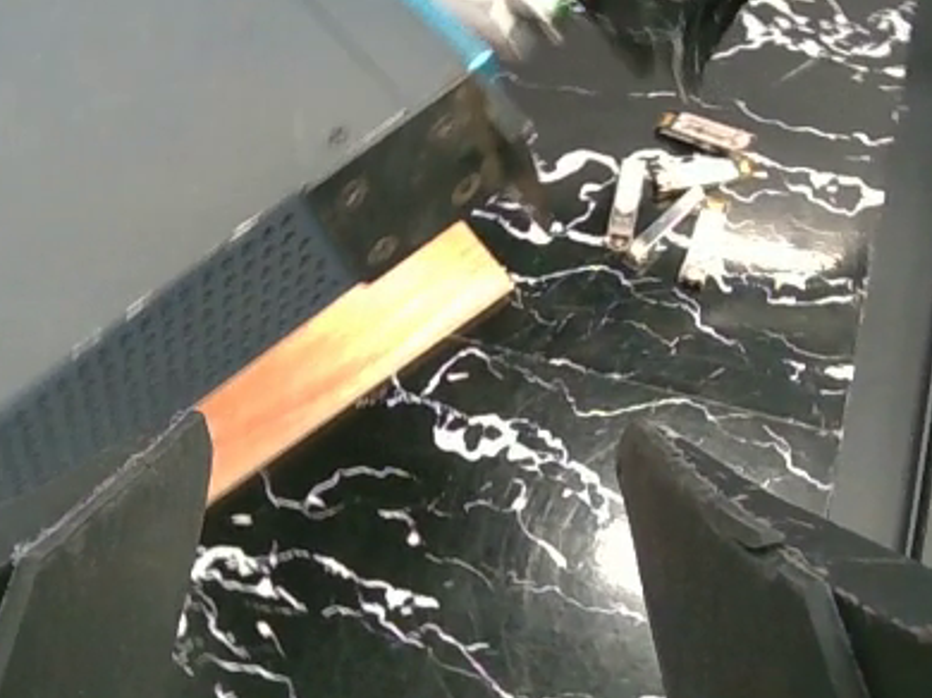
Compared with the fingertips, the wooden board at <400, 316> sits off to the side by 1.4 centimeters to the left.
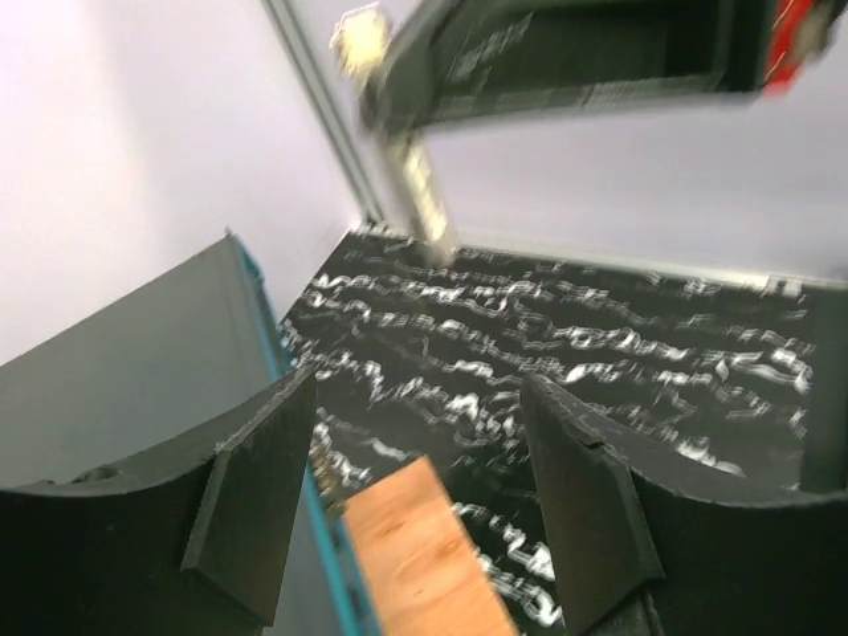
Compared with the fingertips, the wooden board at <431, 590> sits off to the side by 0.7 centimeters to the right.
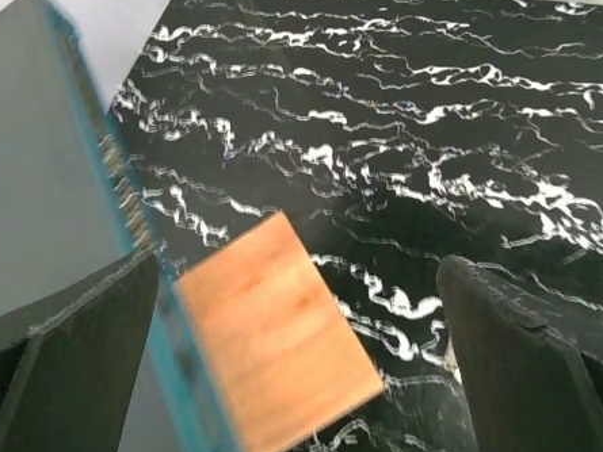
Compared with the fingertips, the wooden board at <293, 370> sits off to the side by 1.1 centimeters to the left.
